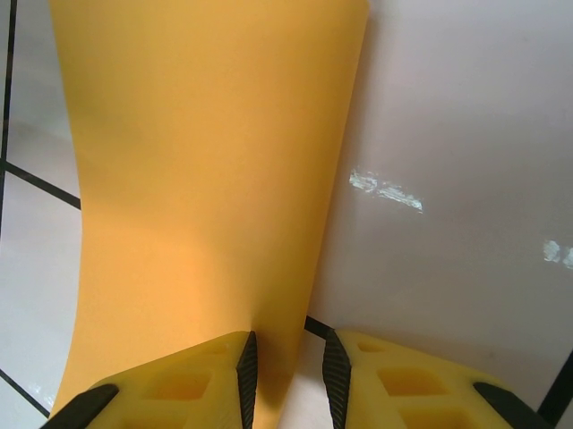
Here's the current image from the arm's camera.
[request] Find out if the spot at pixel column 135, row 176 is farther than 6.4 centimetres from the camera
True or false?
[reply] true
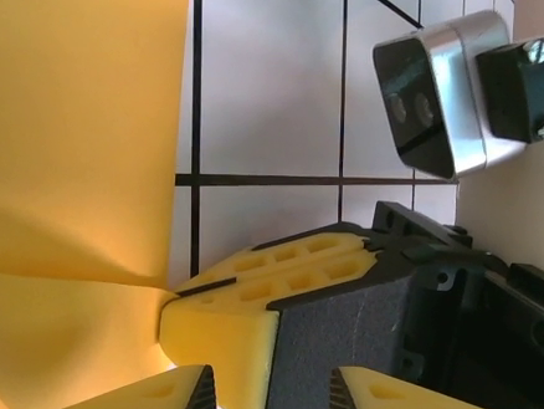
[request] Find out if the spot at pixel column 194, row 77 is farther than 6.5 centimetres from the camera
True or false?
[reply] true
